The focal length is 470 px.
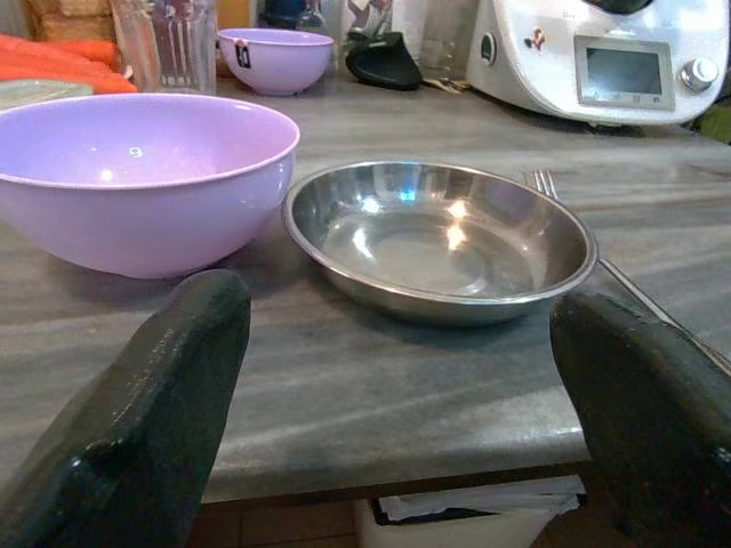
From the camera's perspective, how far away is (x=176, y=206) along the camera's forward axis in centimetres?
16.9

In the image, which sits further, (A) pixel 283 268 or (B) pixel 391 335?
(A) pixel 283 268

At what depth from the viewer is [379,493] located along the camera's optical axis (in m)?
0.162

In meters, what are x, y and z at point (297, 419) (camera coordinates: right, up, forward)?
(-0.025, -0.052, 0.164)

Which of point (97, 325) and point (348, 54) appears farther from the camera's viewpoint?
point (348, 54)

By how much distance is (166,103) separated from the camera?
26.5cm

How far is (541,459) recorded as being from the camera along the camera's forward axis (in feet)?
0.552

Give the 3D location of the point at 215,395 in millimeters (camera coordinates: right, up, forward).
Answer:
(-26, -21, 80)

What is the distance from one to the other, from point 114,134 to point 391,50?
19.08 inches

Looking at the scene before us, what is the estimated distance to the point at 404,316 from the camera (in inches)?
7.88

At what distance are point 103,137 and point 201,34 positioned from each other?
18.4 cm

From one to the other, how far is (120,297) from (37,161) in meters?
0.074

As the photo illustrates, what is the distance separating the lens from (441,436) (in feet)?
0.536

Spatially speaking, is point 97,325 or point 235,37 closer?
point 97,325

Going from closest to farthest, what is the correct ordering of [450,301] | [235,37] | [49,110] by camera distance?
1. [450,301]
2. [49,110]
3. [235,37]

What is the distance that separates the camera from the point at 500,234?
27.2cm

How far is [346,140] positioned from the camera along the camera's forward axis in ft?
1.428

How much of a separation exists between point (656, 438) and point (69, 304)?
22.3 cm

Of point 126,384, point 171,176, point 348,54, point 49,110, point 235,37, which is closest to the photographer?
point 126,384

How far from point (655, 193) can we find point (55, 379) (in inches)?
16.92

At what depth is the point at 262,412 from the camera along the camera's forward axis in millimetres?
165

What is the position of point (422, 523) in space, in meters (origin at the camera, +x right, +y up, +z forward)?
(0.079, -0.359, 0.661)

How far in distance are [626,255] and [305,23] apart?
532mm
